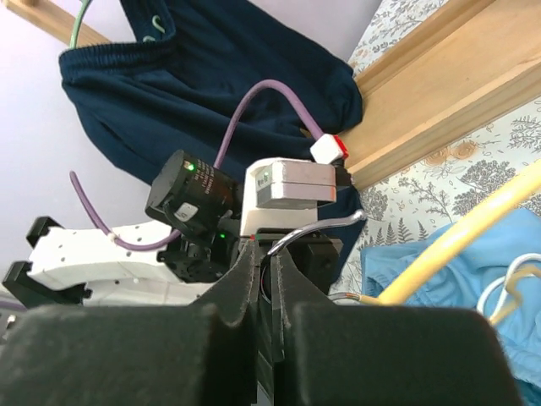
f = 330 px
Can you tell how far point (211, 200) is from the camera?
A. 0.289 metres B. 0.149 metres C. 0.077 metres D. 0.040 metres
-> A
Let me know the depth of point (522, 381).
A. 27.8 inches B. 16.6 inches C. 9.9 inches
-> C
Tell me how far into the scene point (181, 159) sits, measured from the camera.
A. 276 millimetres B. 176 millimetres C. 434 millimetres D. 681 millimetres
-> A
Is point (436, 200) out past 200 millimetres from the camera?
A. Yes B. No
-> A
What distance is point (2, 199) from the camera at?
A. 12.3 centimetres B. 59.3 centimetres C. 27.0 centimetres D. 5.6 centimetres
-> B
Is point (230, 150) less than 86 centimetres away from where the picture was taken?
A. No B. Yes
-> B
